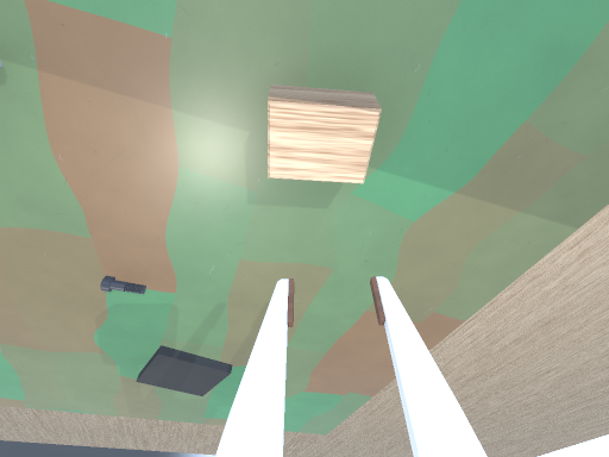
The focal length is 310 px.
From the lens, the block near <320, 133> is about 6 inches away.
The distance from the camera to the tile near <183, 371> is 14 inches.
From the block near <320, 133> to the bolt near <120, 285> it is 8 inches.
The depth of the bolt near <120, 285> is 10 inches.
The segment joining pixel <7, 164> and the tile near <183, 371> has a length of 11 inches.
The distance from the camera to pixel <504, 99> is 6 inches.
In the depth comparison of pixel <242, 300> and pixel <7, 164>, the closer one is pixel <7, 164>.
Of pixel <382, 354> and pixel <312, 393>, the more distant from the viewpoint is pixel <312, 393>.
